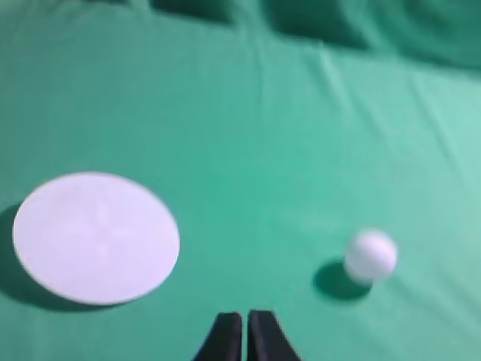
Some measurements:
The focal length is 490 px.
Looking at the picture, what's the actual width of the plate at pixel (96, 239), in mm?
118

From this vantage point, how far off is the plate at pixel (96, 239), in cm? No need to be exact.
36

